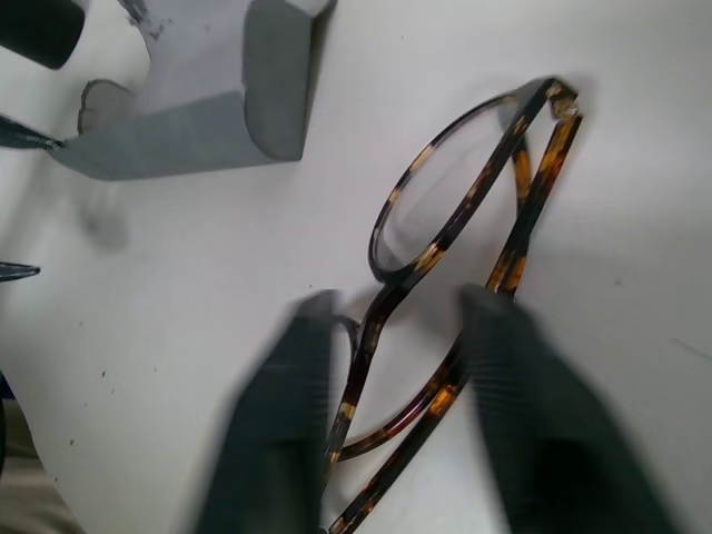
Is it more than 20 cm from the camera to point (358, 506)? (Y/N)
N
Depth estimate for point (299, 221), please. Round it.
~15 cm
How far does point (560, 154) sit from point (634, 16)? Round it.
~3 cm
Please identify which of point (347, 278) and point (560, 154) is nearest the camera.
Point (560, 154)
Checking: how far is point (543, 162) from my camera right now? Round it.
~11 cm
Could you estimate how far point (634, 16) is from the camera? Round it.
~10 cm
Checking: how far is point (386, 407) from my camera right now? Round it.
~12 cm
